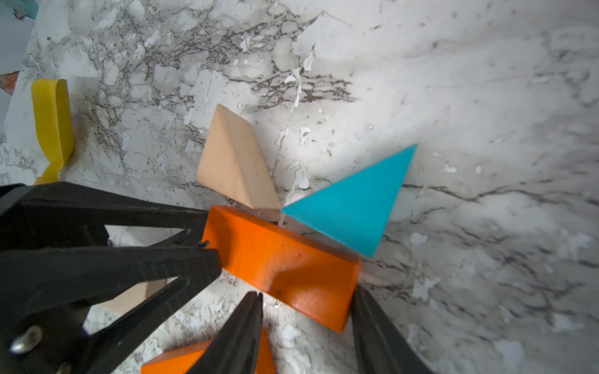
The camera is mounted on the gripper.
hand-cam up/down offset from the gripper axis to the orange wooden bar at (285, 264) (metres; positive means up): 0.015
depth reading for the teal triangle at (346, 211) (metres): 0.078
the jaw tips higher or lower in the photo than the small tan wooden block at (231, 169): lower
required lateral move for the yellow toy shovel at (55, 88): left
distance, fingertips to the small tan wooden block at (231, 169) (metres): 0.067
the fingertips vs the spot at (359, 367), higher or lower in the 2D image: higher
